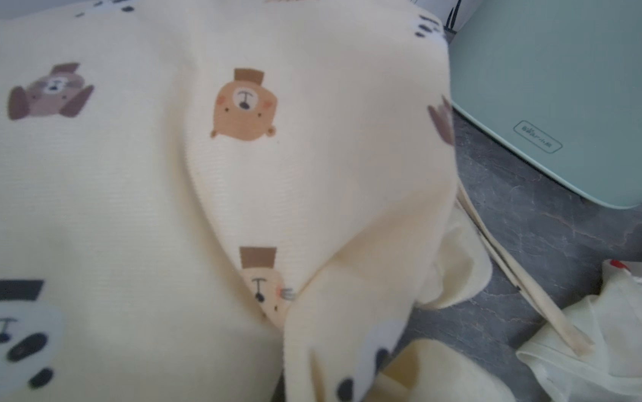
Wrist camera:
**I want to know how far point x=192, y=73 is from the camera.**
about 10.9 centimetres

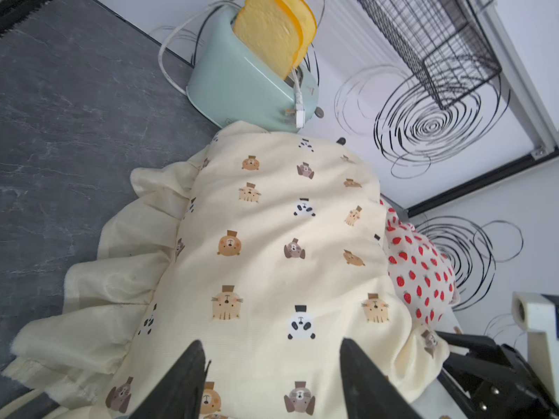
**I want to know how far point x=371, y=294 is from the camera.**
about 26.2 centimetres

